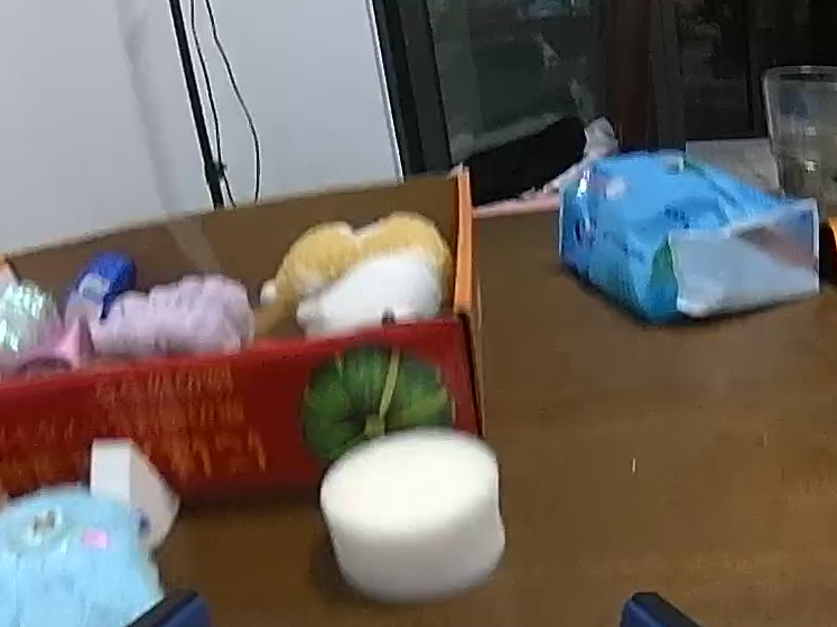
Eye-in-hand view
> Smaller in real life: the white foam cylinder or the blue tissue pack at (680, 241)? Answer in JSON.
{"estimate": "white foam cylinder"}
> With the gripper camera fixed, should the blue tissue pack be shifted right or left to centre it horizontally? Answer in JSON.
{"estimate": "left"}
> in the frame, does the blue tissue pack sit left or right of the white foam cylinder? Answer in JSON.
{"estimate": "right"}
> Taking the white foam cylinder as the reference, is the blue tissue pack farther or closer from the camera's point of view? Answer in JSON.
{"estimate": "farther"}
